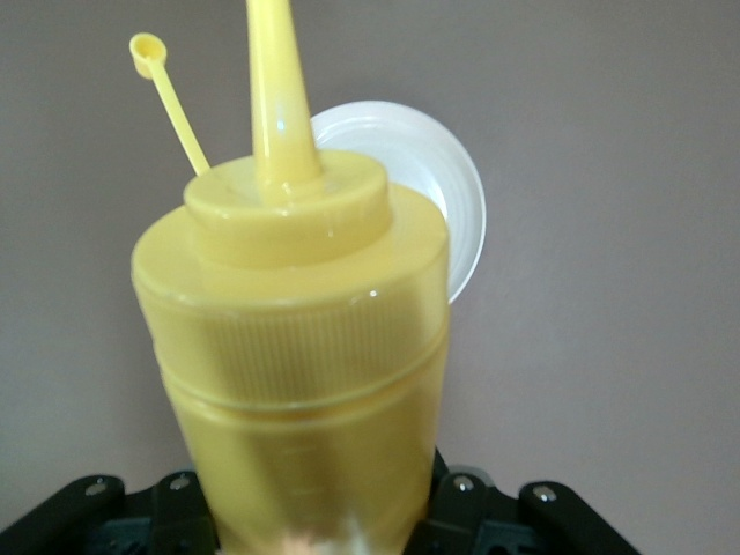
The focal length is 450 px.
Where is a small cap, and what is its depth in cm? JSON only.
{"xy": [422, 156], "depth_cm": 37.9}
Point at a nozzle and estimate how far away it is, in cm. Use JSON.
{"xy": [286, 158], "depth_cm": 7.9}
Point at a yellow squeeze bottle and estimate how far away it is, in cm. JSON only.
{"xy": [291, 288], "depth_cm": 6.6}
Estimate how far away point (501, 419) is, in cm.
38.5
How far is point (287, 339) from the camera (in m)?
0.064
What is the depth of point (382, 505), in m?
0.083
